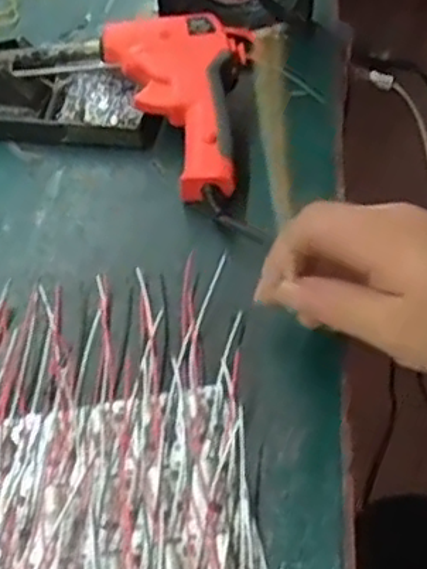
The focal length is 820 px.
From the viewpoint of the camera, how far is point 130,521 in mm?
360

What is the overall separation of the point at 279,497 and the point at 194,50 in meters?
0.309

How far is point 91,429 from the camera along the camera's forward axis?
39.3 cm

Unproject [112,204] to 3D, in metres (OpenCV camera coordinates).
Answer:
(-0.063, -0.050, 0.509)

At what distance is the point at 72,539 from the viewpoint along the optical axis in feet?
1.163

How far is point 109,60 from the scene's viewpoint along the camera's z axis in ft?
1.825

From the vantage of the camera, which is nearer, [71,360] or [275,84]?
[275,84]

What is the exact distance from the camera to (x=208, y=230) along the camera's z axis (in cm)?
48.7

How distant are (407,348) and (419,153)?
16.22 inches

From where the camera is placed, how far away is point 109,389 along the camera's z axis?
0.411 meters

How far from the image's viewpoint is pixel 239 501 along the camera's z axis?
366 mm

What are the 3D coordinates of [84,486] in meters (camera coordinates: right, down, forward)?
(-0.057, 0.088, 0.372)

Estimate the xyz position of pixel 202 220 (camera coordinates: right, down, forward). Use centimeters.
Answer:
(-0.6, -3.9, 49.2)

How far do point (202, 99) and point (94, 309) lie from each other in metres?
0.165

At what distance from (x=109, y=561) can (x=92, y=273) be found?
0.548 ft

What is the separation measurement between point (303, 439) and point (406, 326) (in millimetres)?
73

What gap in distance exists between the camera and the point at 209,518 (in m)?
0.359

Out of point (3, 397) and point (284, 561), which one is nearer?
point (284, 561)

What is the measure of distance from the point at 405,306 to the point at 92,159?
257 millimetres

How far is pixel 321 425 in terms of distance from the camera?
0.398 metres

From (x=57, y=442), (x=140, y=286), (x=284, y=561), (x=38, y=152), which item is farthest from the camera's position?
(x=38, y=152)

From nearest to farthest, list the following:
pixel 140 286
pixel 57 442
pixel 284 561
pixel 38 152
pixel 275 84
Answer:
pixel 275 84
pixel 284 561
pixel 57 442
pixel 140 286
pixel 38 152
